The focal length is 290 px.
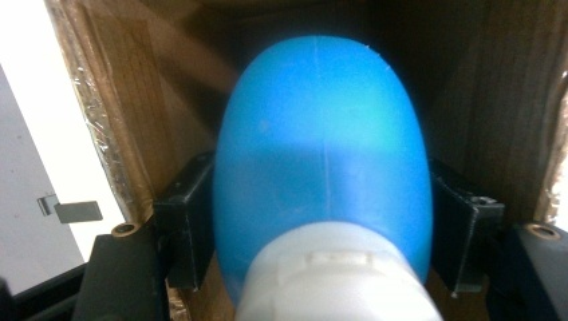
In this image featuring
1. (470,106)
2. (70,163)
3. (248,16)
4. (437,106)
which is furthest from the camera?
(70,163)

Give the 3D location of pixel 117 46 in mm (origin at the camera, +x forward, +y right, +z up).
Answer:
(66, -38, 26)

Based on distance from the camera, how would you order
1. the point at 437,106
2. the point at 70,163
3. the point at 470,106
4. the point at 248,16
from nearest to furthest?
the point at 470,106
the point at 437,106
the point at 248,16
the point at 70,163

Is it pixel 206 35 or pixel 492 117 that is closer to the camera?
pixel 492 117

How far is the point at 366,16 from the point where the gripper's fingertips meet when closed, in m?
0.142

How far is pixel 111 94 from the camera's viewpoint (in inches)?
2.49

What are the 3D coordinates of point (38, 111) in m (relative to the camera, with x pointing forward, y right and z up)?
(0.251, -0.215, 0.043)

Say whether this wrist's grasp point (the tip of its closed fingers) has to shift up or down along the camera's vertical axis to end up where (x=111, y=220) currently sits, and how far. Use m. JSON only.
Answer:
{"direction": "down", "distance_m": 0.051}

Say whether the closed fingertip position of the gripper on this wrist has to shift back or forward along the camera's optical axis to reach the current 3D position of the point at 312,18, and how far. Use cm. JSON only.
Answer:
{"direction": "forward", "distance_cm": 8.7}

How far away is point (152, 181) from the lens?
0.064 meters

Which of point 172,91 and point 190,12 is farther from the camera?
point 190,12

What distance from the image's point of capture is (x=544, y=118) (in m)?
0.064

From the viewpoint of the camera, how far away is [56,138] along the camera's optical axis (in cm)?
25.8

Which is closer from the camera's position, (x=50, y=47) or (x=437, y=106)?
(x=437, y=106)

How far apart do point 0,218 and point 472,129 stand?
1050 mm

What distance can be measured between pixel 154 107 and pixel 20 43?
0.809ft

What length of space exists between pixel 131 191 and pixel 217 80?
0.283ft

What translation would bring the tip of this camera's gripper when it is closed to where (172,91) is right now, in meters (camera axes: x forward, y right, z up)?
(-0.021, -0.045, 0.029)

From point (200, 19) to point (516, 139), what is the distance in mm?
122

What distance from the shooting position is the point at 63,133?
0.256 m

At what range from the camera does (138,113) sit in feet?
0.239

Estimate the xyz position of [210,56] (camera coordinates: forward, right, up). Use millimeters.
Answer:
(135, -34, 48)

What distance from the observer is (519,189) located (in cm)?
6.0

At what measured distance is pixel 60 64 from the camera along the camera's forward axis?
23.5cm

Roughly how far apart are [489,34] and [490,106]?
2.0 cm

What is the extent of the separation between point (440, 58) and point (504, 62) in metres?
0.036

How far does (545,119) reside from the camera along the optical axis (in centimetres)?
6.4
